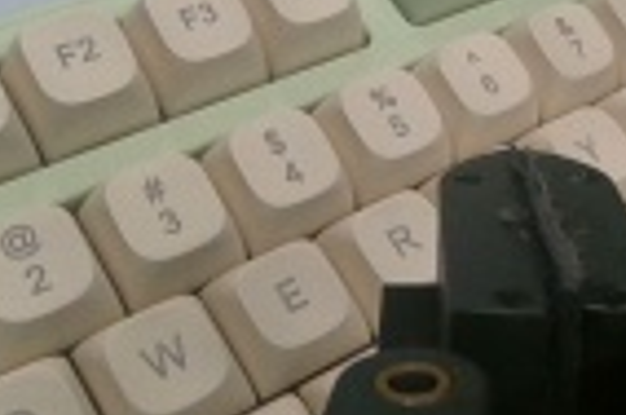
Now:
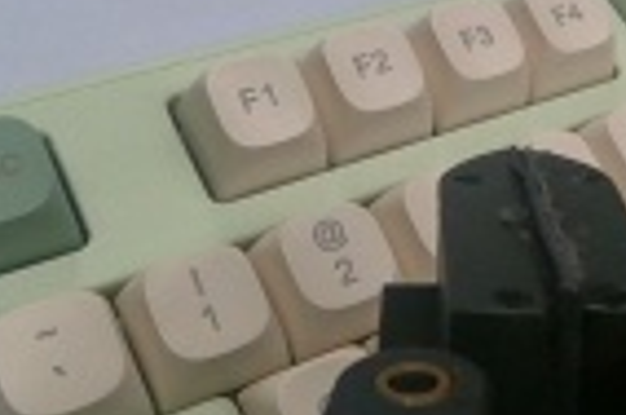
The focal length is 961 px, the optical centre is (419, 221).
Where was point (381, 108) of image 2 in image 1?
[86, 99]
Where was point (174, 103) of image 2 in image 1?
out of view
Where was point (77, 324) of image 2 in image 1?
out of view
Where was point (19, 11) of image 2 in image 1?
out of view
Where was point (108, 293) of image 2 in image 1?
out of view
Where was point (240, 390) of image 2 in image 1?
out of view
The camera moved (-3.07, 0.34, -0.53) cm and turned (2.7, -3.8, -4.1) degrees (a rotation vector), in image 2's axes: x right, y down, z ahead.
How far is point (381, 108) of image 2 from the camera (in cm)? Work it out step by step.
Match in image 1: (86, 99)
Lens distortion: small
Without the rotation = (86, 99) rotated by (-2.7, 3.8, 4.1) degrees = (165, 126)
Parallax in x = 165 - 381 = -216 px
Pixels from centre = 165 - 419 = -254 px
Depth = (focal length * move right - pixels from centre * move ahead) / parallax = (961 * (-3.07) - (-254) * (-0.53)) / (-216) = (-2950.27 - 134.62) / (-216) = -3084.89 / (-216) = 14.3 cm
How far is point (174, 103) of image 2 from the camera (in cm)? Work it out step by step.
Match in image 1: out of view, so can't triangulate
Depth: about 14.6 cm
